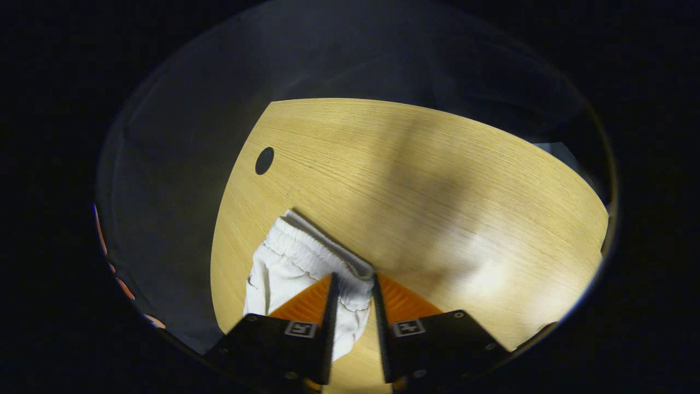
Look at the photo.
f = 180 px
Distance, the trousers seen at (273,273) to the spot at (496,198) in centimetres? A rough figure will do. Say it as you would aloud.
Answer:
Twenty-seven centimetres
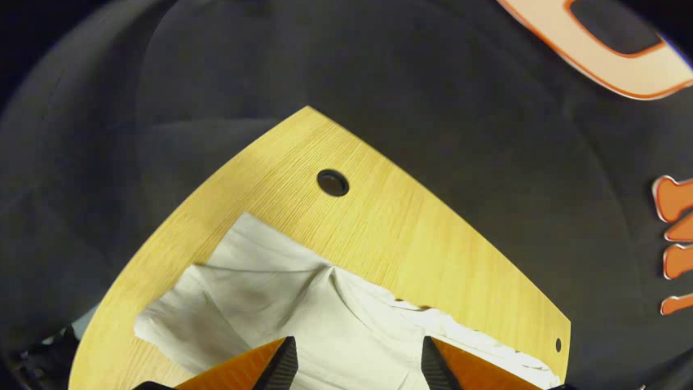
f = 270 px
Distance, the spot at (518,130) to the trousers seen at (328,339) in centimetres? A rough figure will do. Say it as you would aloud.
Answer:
Forty-four centimetres
